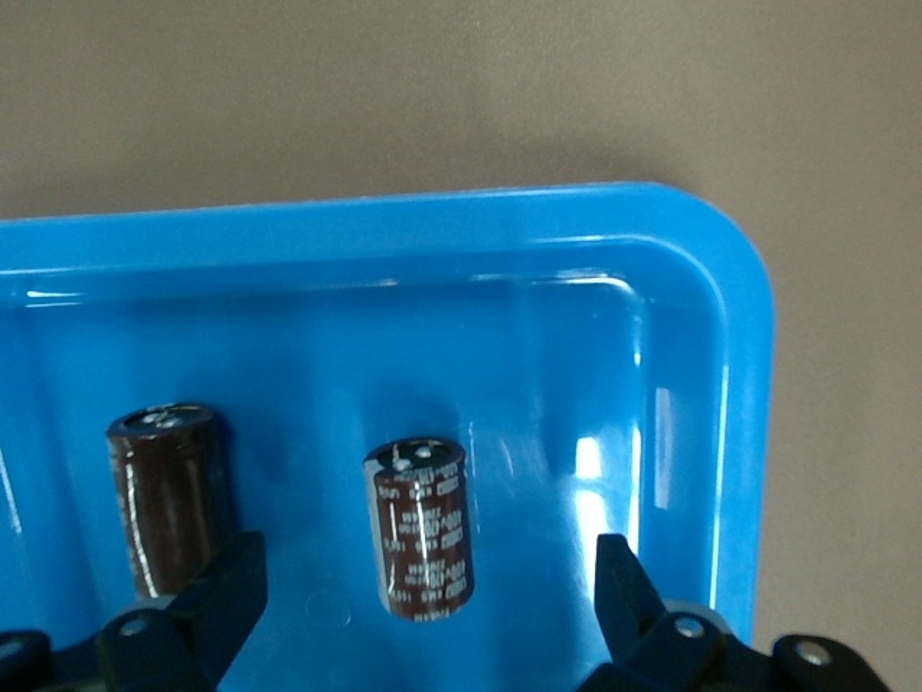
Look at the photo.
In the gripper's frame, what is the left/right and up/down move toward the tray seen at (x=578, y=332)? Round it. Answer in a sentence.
Aligning the claw with the tray seen at (x=578, y=332) in the tool frame takes 0.04 m right and 0.07 m up.
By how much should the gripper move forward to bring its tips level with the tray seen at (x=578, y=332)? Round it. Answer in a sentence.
In the gripper's forward direction, the gap from the tips to the tray seen at (x=578, y=332) measures 0.01 m.
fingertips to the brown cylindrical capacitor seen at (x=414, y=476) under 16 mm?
no
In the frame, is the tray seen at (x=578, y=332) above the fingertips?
Yes.
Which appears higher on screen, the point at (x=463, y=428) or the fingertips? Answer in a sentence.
The point at (x=463, y=428) is higher in the image.
